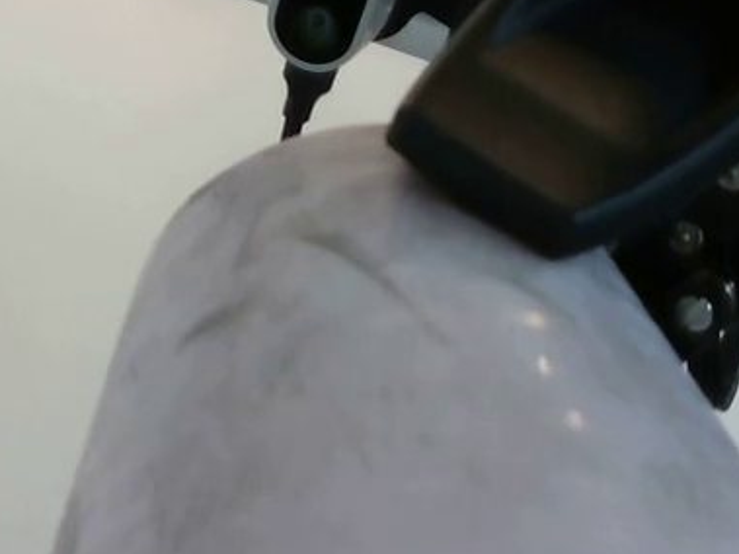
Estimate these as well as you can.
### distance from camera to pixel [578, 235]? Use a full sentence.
Seen from the camera, pixel [578, 235] lies at a depth of 0.126 metres.

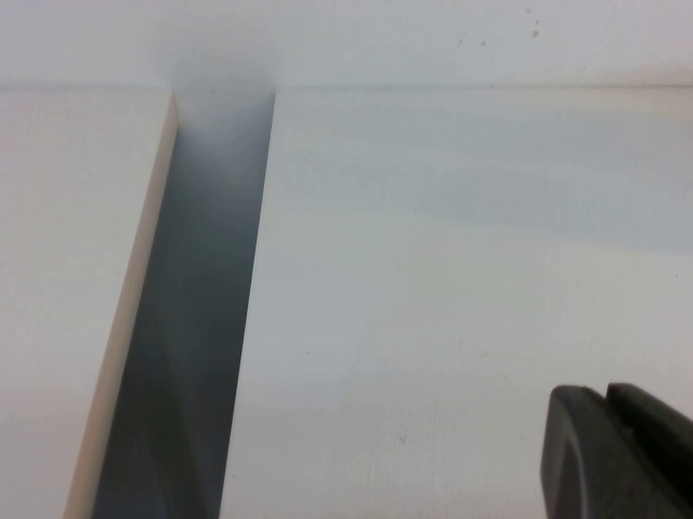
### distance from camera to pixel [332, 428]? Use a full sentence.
Seen from the camera, pixel [332, 428] lies at a depth of 0.283 metres.

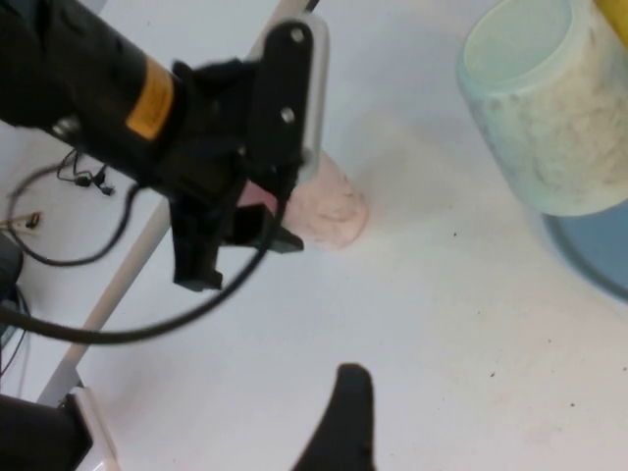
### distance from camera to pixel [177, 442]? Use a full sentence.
Seen from the camera, pixel [177, 442] lies at a depth of 0.494 metres.

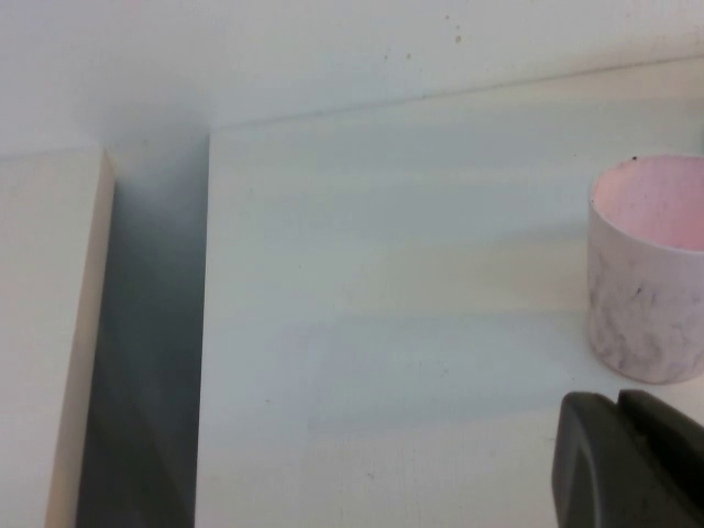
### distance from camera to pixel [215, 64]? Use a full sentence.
Seen from the camera, pixel [215, 64] lies at a depth of 0.495 metres.

